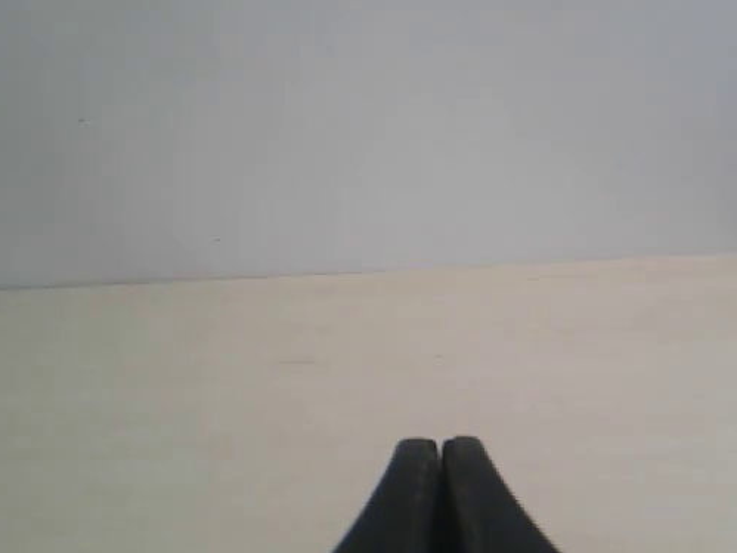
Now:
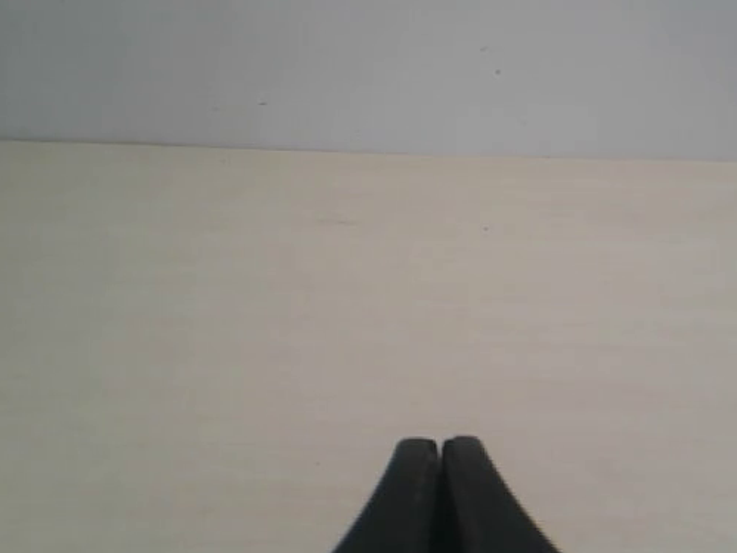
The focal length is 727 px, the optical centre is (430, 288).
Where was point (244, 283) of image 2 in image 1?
[220, 440]
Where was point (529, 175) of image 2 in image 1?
[482, 284]
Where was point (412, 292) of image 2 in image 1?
[378, 436]
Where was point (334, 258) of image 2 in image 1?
[303, 402]
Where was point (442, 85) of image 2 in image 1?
[394, 206]
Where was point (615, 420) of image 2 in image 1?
out of view
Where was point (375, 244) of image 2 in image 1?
[341, 382]
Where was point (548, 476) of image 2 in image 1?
out of view
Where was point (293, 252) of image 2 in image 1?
[264, 398]
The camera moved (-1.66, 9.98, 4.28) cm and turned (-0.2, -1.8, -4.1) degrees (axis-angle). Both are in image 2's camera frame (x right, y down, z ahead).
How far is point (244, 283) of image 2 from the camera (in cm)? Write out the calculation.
Same point in image 1: (220, 440)
Lens distortion: small
Corrected for the turn = (220, 440) rotated by (0.2, 1.8, 4.1) degrees = (235, 422)
Parallax in y = 422 - 283 = 139 px
Pixels from centre = 422 - 288 = 134 px
Depth = (focal length * move down - pixels from centre * move ahead) / parallax = (727 * 9.98 - 134 * 4.28) / 139 = (7255.46 - 573.52) / 139 = 6681.94 / 139 = 48.1 cm
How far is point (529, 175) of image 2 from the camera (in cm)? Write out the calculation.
Same point in image 1: (482, 284)
Lens distortion: small
Corrected for the turn = (482, 284) rotated by (0.2, 1.8, 4.1) degrees = (505, 286)
Parallax in y = 286 - 175 = 111 px
Pixels from centre = 286 - 288 = -2 px
Depth = (focal length * move down - pixels from centre * move ahead) / parallax = (727 * 9.98 - (-2) * 4.28) / 111 = (7255.46 - (-8.56)) / 111 = 7264.02 / 111 = 65.4 cm
